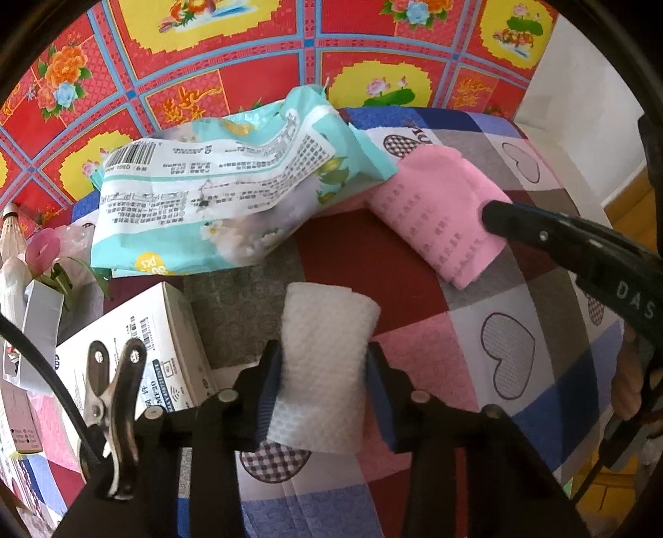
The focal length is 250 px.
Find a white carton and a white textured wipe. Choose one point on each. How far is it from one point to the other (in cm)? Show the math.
White carton: at (165, 320), depth ≈ 9.6 cm
White textured wipe: at (327, 352), depth ≈ 10.6 cm
Gap in the image plane ≈ 7.2 cm
Depth gap = 10.6 − 9.6 = 1.0 cm
Straight-line distance = √(gap in the image plane² + depth gap²) = √(7.2² + 1.0²) = 7.3 cm
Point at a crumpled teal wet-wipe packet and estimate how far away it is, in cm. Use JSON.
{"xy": [223, 190], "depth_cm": 12.4}
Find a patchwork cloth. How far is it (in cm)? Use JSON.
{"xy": [517, 331], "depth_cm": 12.3}
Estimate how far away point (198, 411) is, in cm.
6.5
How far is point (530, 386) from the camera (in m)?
0.110
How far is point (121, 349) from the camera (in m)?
0.090
